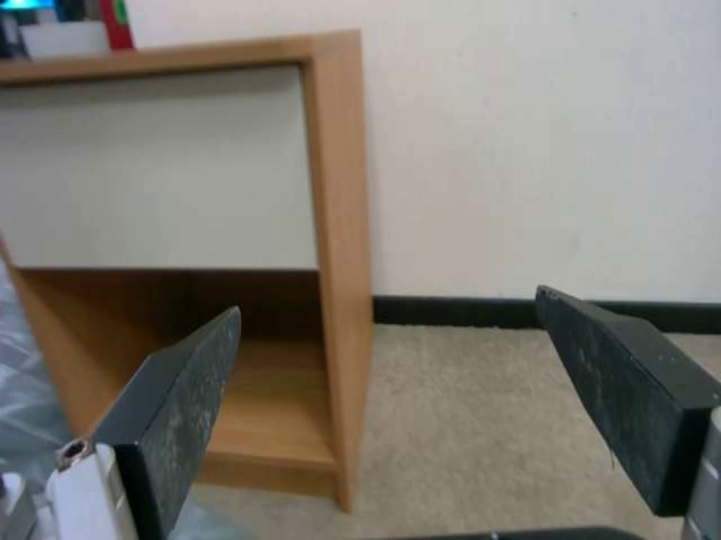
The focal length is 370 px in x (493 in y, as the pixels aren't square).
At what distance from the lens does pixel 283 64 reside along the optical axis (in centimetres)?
31.3

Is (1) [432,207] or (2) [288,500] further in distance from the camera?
(1) [432,207]

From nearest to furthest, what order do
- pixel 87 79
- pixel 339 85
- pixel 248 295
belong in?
1. pixel 87 79
2. pixel 339 85
3. pixel 248 295

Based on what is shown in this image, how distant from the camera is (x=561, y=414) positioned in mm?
610

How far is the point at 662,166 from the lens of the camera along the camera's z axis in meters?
0.644

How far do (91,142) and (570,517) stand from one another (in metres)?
0.662

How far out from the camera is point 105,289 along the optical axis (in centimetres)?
55.9

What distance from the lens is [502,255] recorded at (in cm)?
73.9

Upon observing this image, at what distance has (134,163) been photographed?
369mm

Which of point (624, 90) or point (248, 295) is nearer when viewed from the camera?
point (624, 90)

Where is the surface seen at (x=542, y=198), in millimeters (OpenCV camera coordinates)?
(343, -105, 688)

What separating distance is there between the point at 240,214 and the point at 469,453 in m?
0.433

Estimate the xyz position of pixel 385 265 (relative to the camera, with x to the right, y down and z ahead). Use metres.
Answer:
(0.052, -0.010, 0.776)

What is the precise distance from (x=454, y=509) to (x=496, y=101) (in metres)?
0.501

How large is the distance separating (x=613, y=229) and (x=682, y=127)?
159 mm

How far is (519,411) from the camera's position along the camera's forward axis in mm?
620

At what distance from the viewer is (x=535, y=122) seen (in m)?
0.641

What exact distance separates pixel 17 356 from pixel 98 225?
10.50 inches

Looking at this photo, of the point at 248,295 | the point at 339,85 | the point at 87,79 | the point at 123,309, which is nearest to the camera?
the point at 87,79

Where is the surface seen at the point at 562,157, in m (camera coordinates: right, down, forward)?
(0.364, -0.156, 0.657)

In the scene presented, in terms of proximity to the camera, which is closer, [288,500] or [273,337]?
[288,500]

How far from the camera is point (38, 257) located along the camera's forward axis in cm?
42.6

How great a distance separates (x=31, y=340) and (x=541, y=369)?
0.839 meters
